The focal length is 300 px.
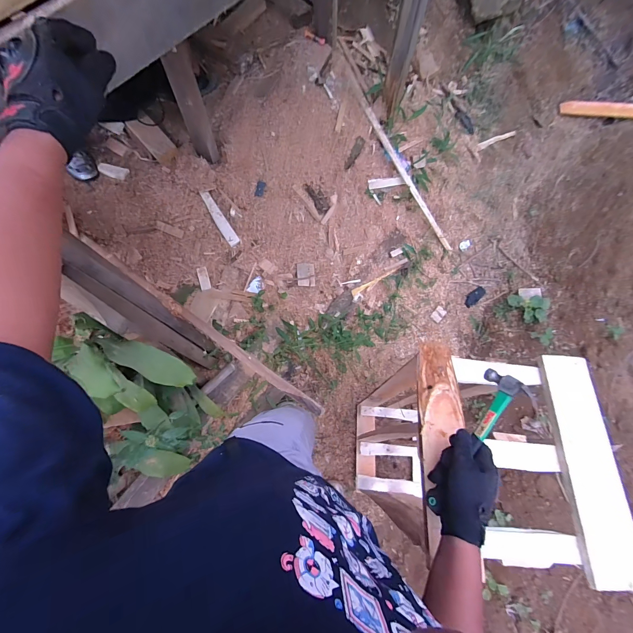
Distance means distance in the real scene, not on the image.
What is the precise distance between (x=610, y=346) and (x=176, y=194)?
81.37 inches

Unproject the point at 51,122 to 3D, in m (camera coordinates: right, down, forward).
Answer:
(-0.273, -0.199, 0.307)

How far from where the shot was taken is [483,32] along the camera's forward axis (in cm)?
188.4

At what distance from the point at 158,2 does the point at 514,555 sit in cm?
120.6

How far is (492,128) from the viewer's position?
6.052 feet

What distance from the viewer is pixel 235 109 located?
132.7cm

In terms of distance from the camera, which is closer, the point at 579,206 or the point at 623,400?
the point at 623,400

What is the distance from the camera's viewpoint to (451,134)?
1.774 m

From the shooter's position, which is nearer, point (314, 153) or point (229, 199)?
point (229, 199)

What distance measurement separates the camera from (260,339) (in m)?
1.238

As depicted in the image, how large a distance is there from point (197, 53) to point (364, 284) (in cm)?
138.0

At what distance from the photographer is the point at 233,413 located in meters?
1.214

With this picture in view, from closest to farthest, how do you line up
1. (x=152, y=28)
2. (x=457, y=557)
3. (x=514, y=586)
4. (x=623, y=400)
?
(x=457, y=557) < (x=152, y=28) < (x=514, y=586) < (x=623, y=400)

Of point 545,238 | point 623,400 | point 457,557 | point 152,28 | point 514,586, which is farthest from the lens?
point 545,238

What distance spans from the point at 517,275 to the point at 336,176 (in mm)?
1128

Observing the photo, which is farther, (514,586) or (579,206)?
(579,206)

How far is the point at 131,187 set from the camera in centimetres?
114.7

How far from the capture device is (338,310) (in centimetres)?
150.2

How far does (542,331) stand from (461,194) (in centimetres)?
89.0

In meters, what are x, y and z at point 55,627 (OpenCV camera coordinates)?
(-0.120, 0.143, 0.137)

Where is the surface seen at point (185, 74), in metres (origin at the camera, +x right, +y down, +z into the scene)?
(-0.453, -0.839, 1.035)

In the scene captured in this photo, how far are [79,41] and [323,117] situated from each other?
1192mm

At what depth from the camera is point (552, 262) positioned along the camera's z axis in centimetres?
164.1
